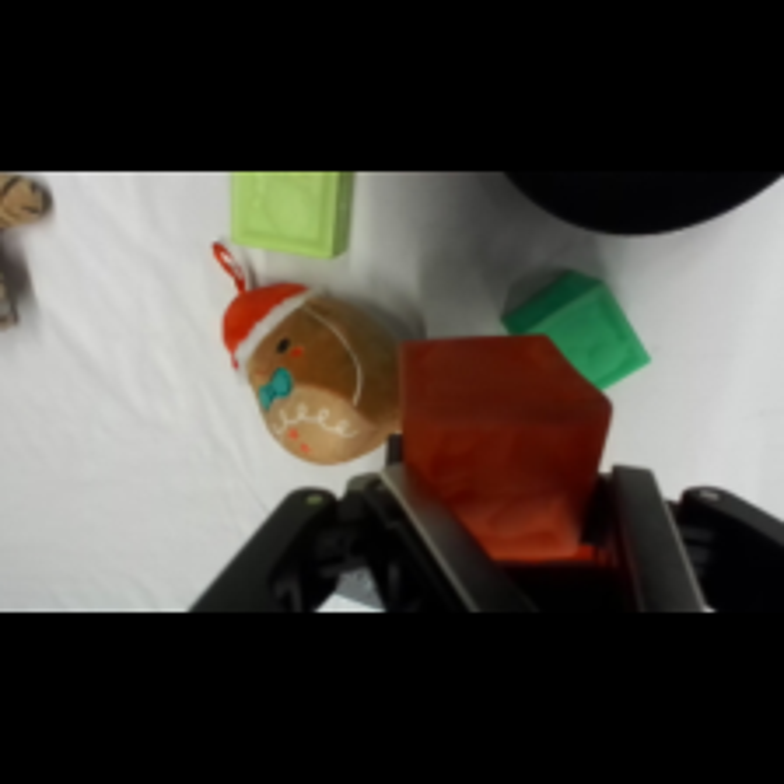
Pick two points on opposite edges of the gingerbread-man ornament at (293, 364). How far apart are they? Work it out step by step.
Physical size: about 8.5 cm
Opposite edges: (266, 429), (323, 294)
Size in pixels = sqrt((323 - 266)^2 + (429 - 294)^2) = 147 px
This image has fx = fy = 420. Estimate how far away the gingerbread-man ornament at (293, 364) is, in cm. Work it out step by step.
Depth = focal length * physical size / size in pixels = 420 * 8.5 / 147 = 24.3 cm
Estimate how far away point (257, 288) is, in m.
0.260
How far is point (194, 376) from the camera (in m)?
0.313
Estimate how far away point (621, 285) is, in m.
0.272
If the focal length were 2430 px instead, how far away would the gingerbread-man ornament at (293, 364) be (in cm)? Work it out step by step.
Depth = focal length * physical size / size in pixels = 2430 * 8.5 / 147 = 140.5 cm
